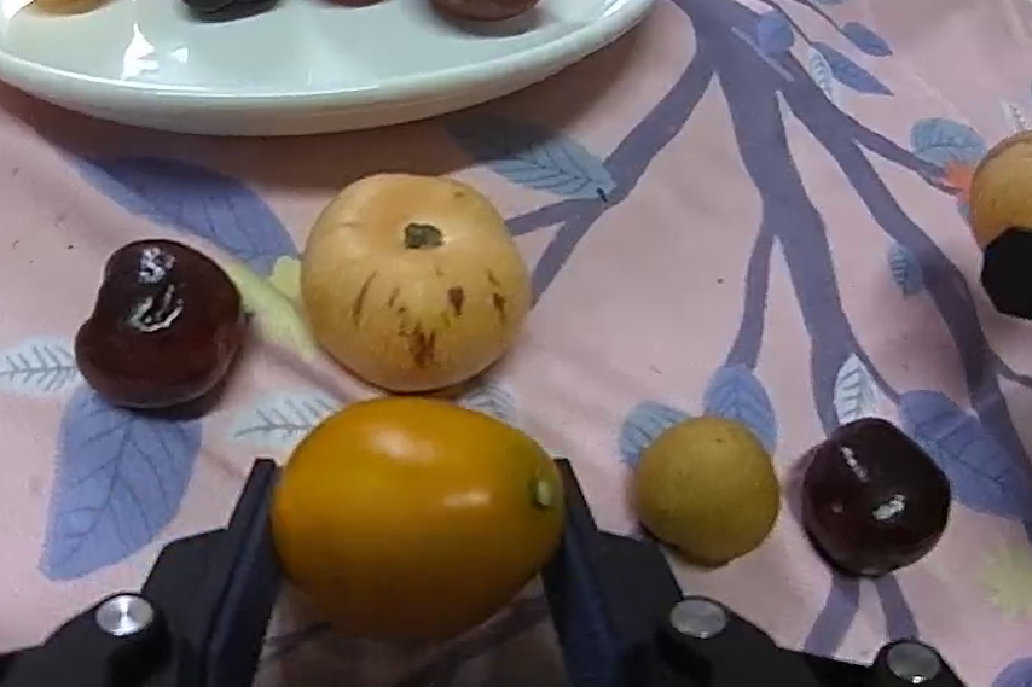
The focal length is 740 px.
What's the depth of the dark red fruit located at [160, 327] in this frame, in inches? 5.0 inches
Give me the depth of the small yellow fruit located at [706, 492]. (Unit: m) 0.116 metres
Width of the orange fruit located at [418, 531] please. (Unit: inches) 1.6 inches
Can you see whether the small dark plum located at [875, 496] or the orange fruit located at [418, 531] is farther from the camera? the small dark plum
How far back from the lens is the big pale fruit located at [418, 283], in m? 0.126 metres
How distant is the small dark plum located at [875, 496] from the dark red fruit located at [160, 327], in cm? 13.7 centimetres
